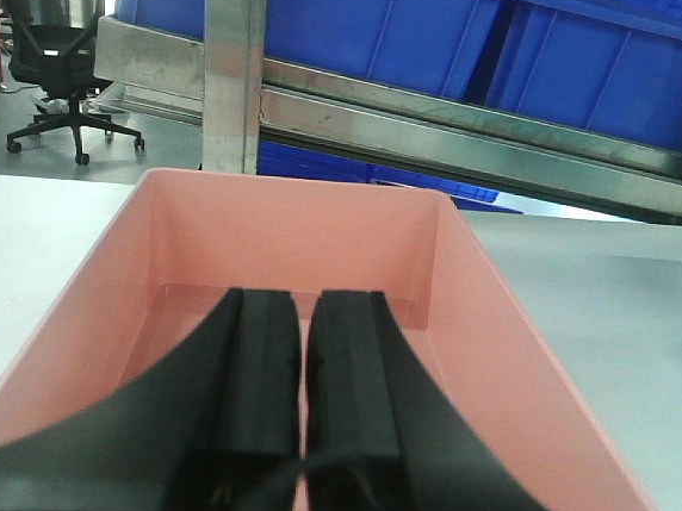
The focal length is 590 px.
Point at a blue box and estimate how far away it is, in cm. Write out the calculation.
Location: (601, 68)
Edges: (587, 128), (615, 10)
Apparent span = sqrt((615 - 587)^2 + (128 - 10)^2) = 121 px
Physical span ≈ 14.3 cm
Depth = focal length * physical span / apparent span = 590 * 14.3 / 121 = 69.7 cm
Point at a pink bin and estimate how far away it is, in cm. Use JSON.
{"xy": [193, 235], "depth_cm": 47.4}
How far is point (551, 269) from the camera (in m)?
0.606
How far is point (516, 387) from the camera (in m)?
0.322
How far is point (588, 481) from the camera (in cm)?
25.6
